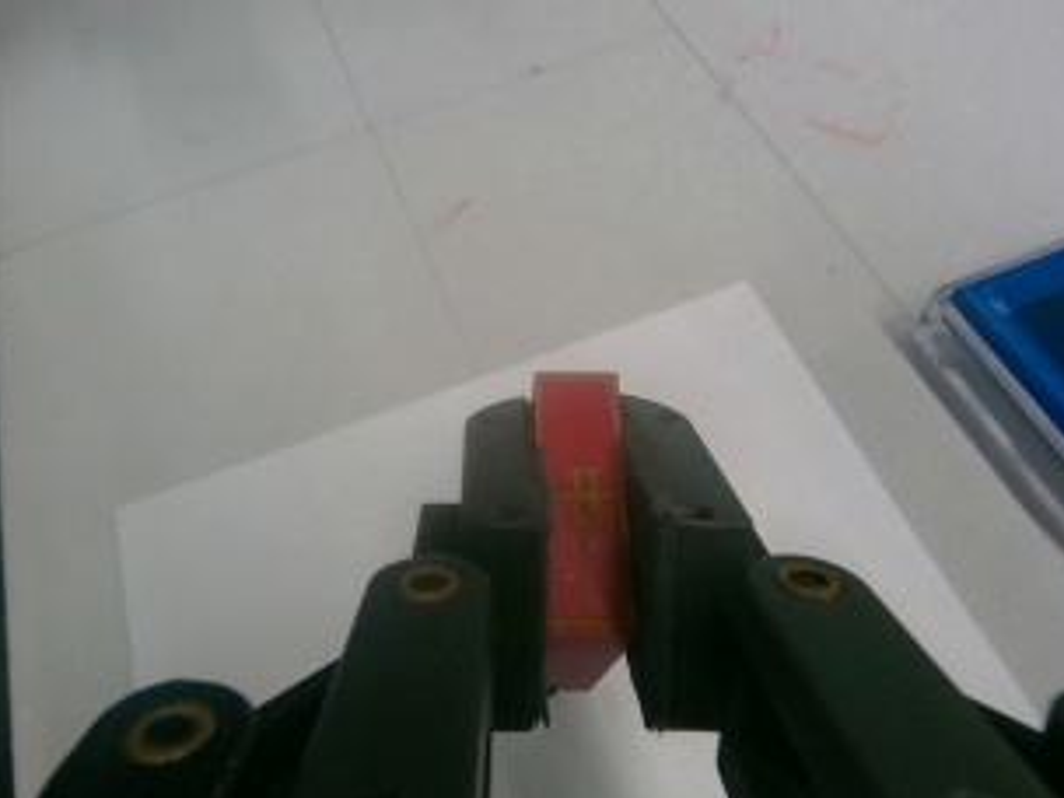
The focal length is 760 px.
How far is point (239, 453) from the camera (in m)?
0.17
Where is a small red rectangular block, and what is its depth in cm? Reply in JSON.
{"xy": [586, 526], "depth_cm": 8.9}
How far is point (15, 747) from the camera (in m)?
0.14
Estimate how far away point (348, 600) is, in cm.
14.8
